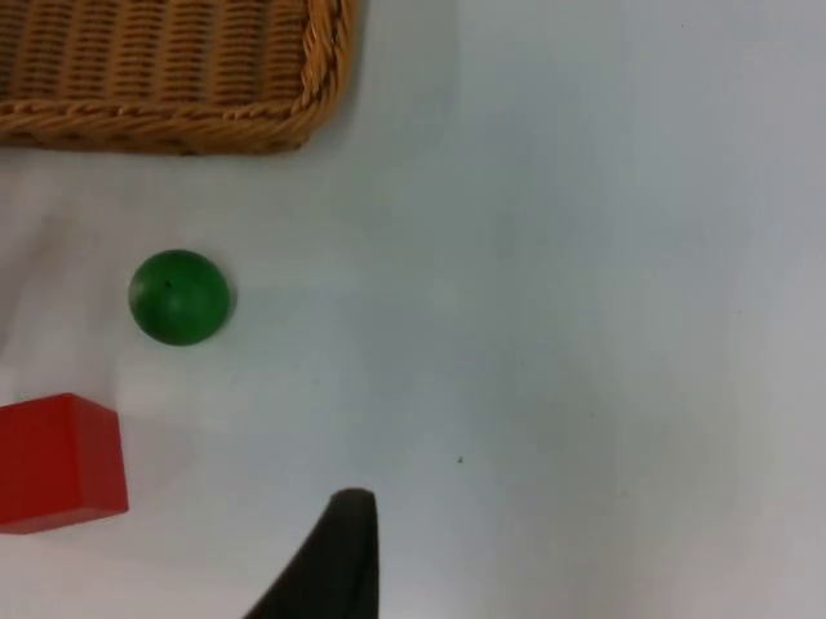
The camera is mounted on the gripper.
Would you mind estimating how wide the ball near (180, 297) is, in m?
0.044 m

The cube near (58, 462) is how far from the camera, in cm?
31.8 cm

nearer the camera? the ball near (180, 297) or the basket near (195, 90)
The ball

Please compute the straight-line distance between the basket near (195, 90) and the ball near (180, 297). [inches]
4.9 in

